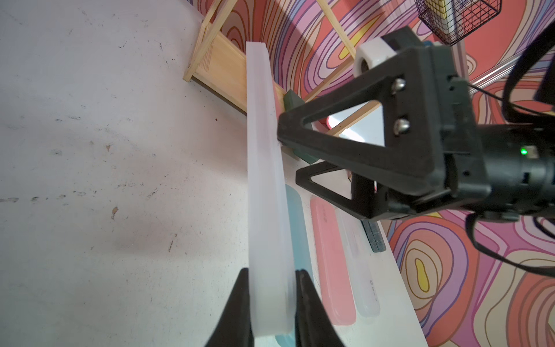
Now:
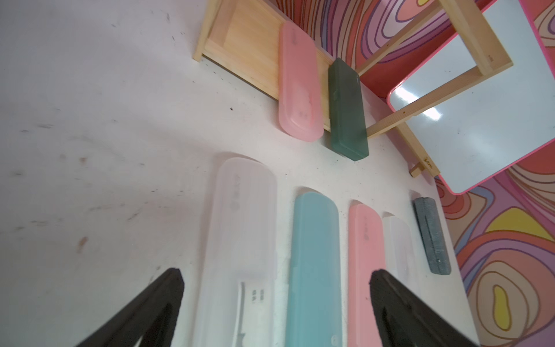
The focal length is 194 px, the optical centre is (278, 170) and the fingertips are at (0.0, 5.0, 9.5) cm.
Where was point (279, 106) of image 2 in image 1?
[248, 120]
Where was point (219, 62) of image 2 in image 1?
[205, 83]
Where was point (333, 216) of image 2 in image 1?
[300, 203]
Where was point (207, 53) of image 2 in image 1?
[196, 75]
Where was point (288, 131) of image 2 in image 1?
[261, 138]
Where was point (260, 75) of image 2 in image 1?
[236, 95]
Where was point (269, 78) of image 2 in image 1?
[242, 98]
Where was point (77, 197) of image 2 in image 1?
[107, 175]
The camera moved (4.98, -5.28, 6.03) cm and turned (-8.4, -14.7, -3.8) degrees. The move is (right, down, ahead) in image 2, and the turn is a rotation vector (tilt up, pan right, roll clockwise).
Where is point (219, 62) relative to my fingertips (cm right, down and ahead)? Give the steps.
In image 1: (205, 83)
Lens distortion: small
Without the rotation = (205, 83) rotated by (8.4, 14.7, 3.8) degrees = (261, 49)
Parallax in x = 261 - 219 = 42 px
Pixels from centre = 261 - 278 = -17 px
Depth = (focal length * move right - pixels from centre * move ahead) / parallax = (194 * 4.98 - (-17) * 6.03) / 42 = (966.12 - (-102.51)) / 42 = 1068.63 / 42 = 25.4 cm
Right of the camera ≈ -7.8 cm
Down from the camera ≈ -13.2 cm
Offset = (right, down, depth) - fingertips = (-7.8, -13.2, 25.4) - (0.0, 5.0, 9.5) = (-7.8, -18.2, 15.9) cm
Would the fingertips close on that exact spot? no
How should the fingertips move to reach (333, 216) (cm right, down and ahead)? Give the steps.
In image 1: (300, 203)
Lens distortion: small
Without the rotation = (300, 203) rotated by (8.4, 14.7, 3.8) degrees = (351, 178)
Parallax in y = 178 - 216 = -38 px
Pixels from centre = 178 - 170 = 8 px
Depth = (focal length * move down - pixels from centre * move ahead) / parallax = (194 * (-5.28) - 8 * 6.03) / (-38) = (-1024.32 - 48.24) / (-38) = -1072.56 / (-38) = 28.2 cm
Right of the camera ≈ 7.9 cm
Down from the camera ≈ 6.2 cm
Offset = (right, down, depth) - fingertips = (7.9, 6.2, 28.2) - (0.0, 5.0, 9.5) = (7.9, 1.2, 18.7) cm
Would the fingertips close on that exact spot? no
